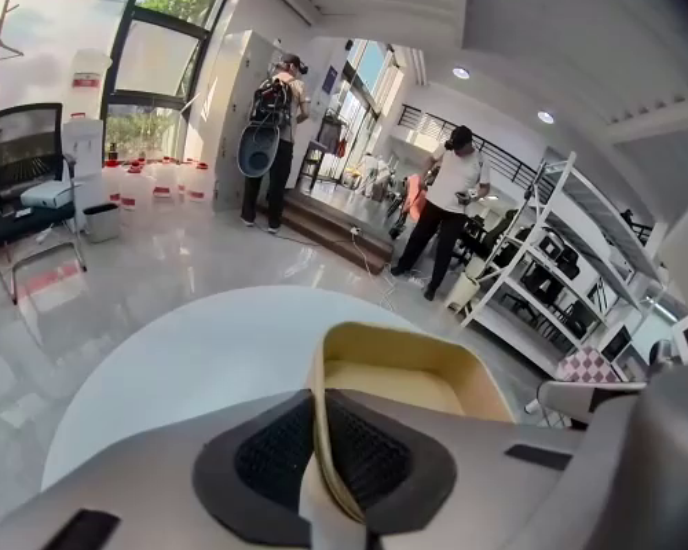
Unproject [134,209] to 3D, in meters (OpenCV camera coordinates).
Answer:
(-1.599, -0.555, 1.110)

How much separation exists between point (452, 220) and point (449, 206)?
0.466ft

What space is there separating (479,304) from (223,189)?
9.265ft

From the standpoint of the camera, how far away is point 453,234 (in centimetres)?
200.3

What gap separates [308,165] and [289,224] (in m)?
2.090

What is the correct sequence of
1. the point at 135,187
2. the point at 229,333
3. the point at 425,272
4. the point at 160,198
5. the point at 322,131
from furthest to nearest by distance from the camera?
the point at 322,131 > the point at 425,272 > the point at 160,198 > the point at 135,187 > the point at 229,333

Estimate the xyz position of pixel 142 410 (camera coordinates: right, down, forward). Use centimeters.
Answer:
(-14.5, 9.8, 9.0)

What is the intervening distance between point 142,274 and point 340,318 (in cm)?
131.4

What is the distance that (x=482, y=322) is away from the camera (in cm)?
193.6

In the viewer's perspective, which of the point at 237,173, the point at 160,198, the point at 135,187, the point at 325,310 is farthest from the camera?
the point at 237,173

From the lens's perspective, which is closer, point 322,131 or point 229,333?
point 229,333

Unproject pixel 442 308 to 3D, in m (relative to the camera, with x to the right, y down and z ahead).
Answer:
(1.070, 0.351, 2.152)

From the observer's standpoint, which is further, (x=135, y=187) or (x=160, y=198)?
(x=160, y=198)

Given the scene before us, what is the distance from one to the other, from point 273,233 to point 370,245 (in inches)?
42.51

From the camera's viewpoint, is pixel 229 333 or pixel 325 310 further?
pixel 325 310

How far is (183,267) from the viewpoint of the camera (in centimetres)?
109.3

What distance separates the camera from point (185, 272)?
106.4 cm

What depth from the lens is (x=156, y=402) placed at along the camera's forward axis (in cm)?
10.1

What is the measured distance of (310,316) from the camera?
26.0cm

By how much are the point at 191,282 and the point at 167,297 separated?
7.34 inches

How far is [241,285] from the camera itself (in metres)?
1.208

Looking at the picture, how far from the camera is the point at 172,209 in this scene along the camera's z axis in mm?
1581

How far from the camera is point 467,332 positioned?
1955 mm
